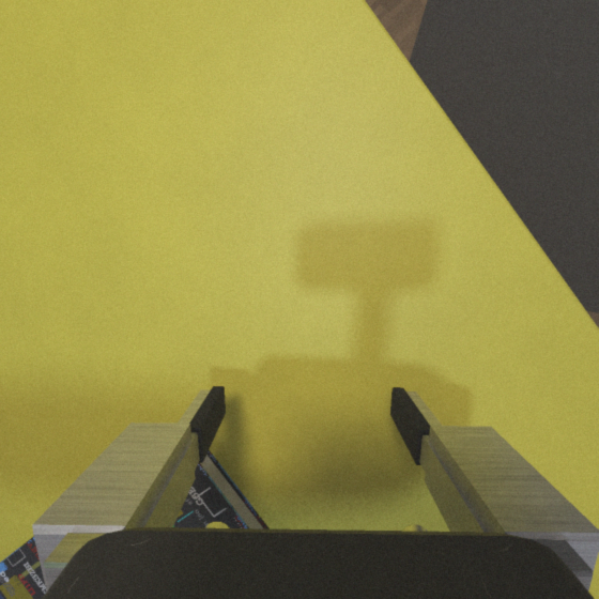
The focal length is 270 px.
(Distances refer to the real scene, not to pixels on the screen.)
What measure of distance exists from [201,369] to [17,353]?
0.115m

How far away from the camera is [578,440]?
0.367 ft

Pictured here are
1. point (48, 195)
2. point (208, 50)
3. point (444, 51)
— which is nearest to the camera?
point (208, 50)

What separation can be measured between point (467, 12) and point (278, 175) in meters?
0.455

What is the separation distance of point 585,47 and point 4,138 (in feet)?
1.599

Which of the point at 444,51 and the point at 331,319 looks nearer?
the point at 331,319

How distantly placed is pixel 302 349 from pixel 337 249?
0.049 meters

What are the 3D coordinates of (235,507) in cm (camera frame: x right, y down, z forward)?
(-3.1, 10.3, 13.5)

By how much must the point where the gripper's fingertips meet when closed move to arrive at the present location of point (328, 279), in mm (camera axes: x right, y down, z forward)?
(10, -52, 6)

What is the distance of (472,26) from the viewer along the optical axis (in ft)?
1.182

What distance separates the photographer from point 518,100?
1.203ft

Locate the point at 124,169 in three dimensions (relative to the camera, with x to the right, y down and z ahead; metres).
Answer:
(-0.087, -0.064, 0.135)

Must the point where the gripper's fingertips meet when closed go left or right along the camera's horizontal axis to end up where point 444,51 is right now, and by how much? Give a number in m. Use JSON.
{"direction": "right", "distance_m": 0.223}

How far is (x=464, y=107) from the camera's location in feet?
1.506

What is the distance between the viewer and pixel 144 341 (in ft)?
0.466

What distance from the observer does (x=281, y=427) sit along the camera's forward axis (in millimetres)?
134

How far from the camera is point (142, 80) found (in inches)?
5.07

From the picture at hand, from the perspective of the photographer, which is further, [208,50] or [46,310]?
[46,310]

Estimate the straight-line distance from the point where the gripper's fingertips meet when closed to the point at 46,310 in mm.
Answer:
152

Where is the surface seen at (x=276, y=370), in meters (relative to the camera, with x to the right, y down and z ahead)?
(-0.011, 0.034, 0.131)

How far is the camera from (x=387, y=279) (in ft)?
0.389

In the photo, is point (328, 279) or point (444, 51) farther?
point (444, 51)

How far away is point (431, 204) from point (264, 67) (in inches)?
3.68

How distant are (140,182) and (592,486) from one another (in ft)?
0.792

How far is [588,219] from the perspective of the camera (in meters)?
0.383

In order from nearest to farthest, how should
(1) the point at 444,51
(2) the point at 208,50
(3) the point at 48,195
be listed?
(2) the point at 208,50
(3) the point at 48,195
(1) the point at 444,51
